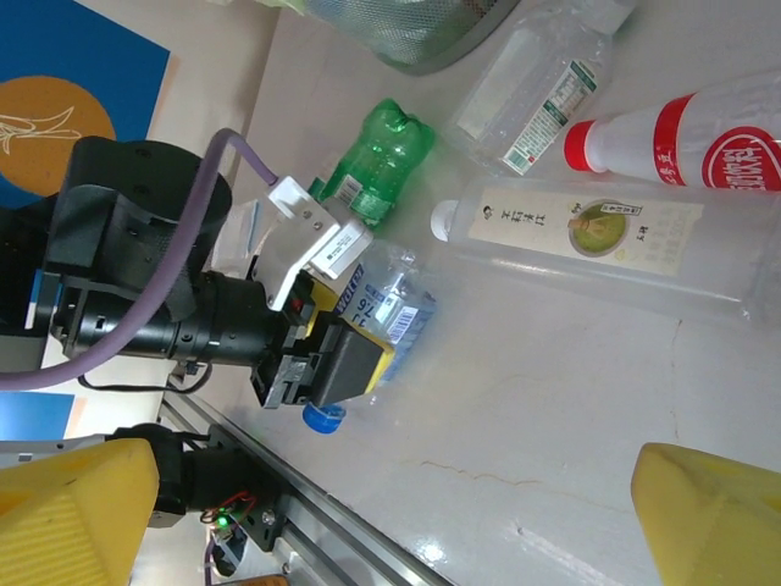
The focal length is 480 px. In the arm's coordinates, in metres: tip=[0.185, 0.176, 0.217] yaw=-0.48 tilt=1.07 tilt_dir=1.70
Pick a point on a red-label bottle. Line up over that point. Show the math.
Red-label bottle: pixel (702, 133)
Going straight down, the gripper lands at: (703, 464)
Offset right in the image ~ 0.039 m
Offset up in the image ~ 0.142 m
Image right, in the arm's axes = (cos(yaw), sin(yaw)) = (cos(-0.48), sin(-0.48)) = (0.887, -0.462)
Image up, in the arm's axes = (-sin(yaw), cos(yaw)) = (0.462, 0.887)
Move = offset right * image right + offset up * image up = 0.039 * (0.887, -0.462) + 0.142 * (0.462, 0.887) = (0.100, 0.108) m
New position = tip + move = (0.185, 0.176) + (0.100, 0.108) = (0.285, 0.284) m
Distance to move = sqrt(0.100**2 + 0.108**2) = 0.147 m
Lined up before the move (within 0.02 m)? 0.147 >= 0.02, so no
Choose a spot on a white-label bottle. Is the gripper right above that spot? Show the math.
White-label bottle: pixel (537, 90)
Going straight down, the gripper lands at: (703, 464)
Offset right in the image ~ -0.038 m
Offset up in the image ~ 0.217 m
Image right, in the arm's axes = (cos(yaw), sin(yaw)) = (cos(-0.48), sin(-0.48)) = (0.887, -0.462)
Image up, in the arm's axes = (-sin(yaw), cos(yaw)) = (0.462, 0.887)
Move = offset right * image right + offset up * image up = -0.038 * (0.887, -0.462) + 0.217 * (0.462, 0.887) = (0.067, 0.210) m
New position = tip + move = (0.185, 0.176) + (0.067, 0.210) = (0.252, 0.386) m
Distance to move = sqrt(0.067**2 + 0.210**2) = 0.220 m
Lined up (within 0.02 m)? 0.220 >= 0.02, so no
